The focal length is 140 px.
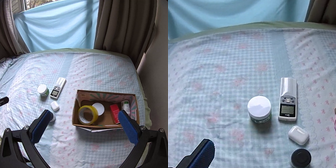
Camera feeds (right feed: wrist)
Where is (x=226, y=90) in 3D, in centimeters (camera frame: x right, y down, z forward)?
(-9.2, 2.3, 51.3)

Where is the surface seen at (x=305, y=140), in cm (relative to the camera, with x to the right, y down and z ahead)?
(14.6, 15.6, 36.2)

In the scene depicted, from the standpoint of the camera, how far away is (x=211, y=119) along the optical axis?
1.487 feet

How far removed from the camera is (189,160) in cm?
7.9

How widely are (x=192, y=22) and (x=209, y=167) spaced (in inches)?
39.47

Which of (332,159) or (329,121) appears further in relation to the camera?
(329,121)

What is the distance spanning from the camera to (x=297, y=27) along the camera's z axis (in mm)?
706

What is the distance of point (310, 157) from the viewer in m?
0.308

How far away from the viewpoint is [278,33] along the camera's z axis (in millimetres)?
680

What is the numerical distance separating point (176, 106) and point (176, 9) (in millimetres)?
797

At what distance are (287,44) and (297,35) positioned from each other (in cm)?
8.6

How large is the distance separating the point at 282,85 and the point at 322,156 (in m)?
0.264

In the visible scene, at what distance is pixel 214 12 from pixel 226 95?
2.383 feet

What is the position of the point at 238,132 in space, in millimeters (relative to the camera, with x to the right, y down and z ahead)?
(-43, 144, 417)

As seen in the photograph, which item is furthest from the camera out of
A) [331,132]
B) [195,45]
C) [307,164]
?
[195,45]

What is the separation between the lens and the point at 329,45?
611 millimetres

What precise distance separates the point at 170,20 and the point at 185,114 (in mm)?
870

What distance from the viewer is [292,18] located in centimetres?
96.0

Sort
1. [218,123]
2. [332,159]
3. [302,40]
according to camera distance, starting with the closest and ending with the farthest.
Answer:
[332,159] < [218,123] < [302,40]

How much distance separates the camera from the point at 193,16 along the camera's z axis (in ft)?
3.071

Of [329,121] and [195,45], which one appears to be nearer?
[329,121]

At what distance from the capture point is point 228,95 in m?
0.500

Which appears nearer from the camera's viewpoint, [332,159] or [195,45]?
[332,159]
